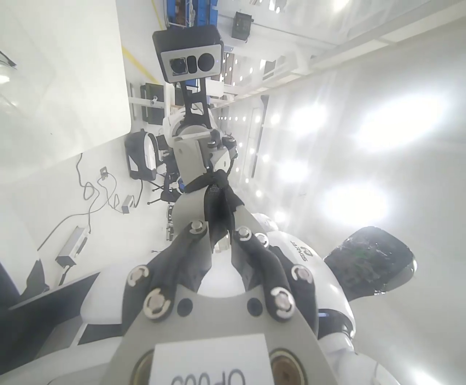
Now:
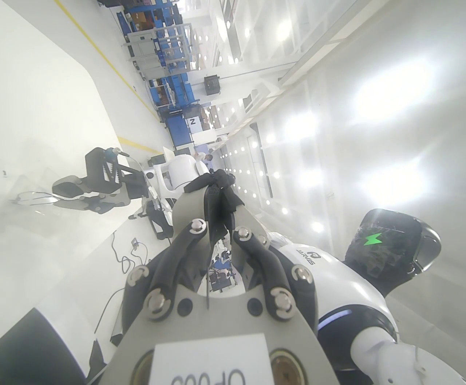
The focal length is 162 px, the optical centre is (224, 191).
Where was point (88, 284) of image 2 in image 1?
[37, 200]
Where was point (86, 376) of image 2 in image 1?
[20, 293]
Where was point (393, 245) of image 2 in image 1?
[378, 264]
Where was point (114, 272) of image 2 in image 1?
[73, 196]
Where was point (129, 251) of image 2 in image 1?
[95, 179]
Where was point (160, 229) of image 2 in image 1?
[135, 168]
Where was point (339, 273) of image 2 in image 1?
[325, 275]
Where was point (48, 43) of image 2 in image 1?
out of view
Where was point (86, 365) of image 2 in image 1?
[22, 283]
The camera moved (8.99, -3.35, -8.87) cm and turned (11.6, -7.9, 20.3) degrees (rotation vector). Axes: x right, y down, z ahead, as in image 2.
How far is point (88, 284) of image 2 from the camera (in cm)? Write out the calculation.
In image 1: (37, 200)
Lens distortion: small
Corrected for the turn = (37, 200) rotated by (-11.6, 7.9, -20.3) degrees = (90, 287)
Shift in y = 287 - 284 = 3 px, too small to triangulate
Estimated depth ≈ 110.9 cm
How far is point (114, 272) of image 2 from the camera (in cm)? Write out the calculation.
In image 1: (73, 196)
Lens distortion: small
Corrected for the turn = (73, 196) rotated by (-11.6, 7.9, -20.3) degrees = (119, 273)
Shift in x = 119 - 114 = 5 px, too small to triangulate
Estimated depth ≈ 137.1 cm
